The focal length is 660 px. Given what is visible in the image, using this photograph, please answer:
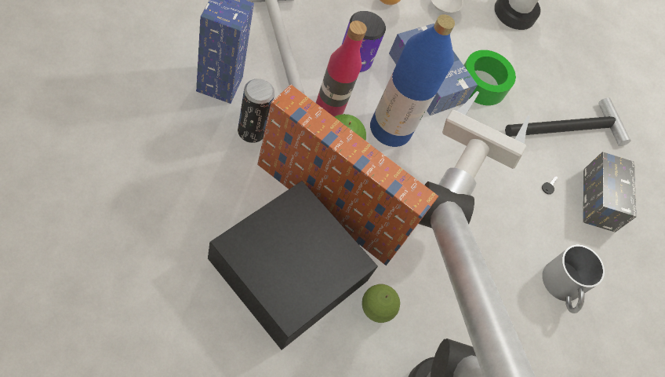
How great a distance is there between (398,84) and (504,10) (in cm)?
50.1

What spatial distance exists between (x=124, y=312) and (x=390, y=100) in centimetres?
58.7

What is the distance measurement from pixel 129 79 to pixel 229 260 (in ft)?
1.445

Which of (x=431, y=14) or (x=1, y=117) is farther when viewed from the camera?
(x=431, y=14)

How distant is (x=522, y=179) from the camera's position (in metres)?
1.344

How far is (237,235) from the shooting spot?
1076 mm

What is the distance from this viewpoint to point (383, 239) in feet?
3.709

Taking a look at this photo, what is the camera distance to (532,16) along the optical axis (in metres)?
1.531

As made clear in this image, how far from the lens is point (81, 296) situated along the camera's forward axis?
41.28 inches

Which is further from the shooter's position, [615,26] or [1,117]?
[615,26]

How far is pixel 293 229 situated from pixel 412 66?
1.112 feet

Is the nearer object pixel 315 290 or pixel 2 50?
pixel 315 290

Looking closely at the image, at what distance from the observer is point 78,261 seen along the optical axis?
1073 millimetres

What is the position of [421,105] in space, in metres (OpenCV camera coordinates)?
(0.161, -0.149, 1.198)

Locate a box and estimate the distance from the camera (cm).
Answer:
(223, 47), 115.0 cm

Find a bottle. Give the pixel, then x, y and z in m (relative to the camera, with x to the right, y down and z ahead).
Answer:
[342,71], at (0.018, -0.209, 1.193)

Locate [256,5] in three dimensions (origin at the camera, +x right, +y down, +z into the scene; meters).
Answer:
(-0.163, -0.390, 1.416)

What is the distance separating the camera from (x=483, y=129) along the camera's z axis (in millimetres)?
1194

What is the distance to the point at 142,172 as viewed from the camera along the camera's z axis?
46.18 inches
